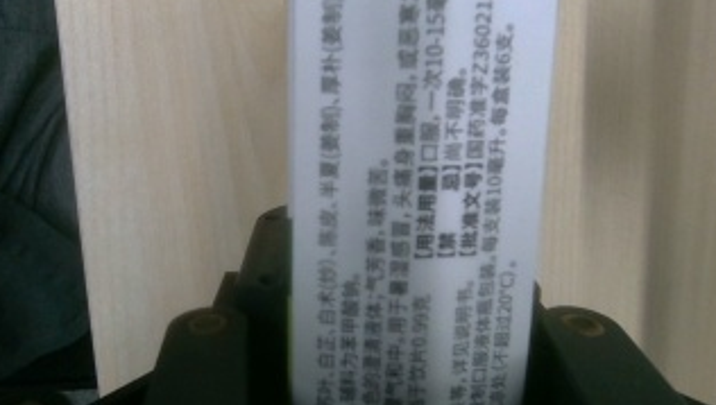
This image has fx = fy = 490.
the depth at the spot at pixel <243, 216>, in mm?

159 millimetres

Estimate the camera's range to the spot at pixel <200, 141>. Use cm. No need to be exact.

15 centimetres

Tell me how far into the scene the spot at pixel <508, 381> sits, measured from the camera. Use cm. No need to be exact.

7 centimetres

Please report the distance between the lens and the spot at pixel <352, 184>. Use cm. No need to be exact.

6 centimetres

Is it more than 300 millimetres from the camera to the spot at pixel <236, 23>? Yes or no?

no

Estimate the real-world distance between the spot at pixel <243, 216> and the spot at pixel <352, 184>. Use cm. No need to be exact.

10 centimetres

